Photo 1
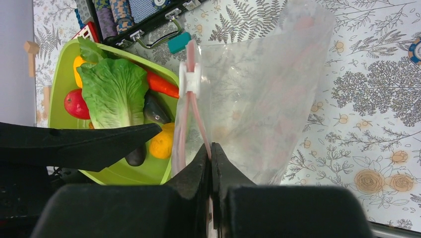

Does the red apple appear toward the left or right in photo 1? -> left
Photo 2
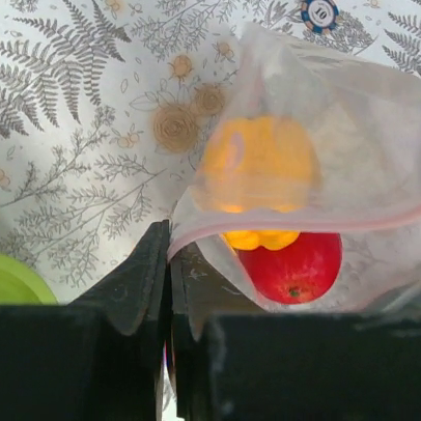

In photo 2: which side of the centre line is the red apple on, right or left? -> right
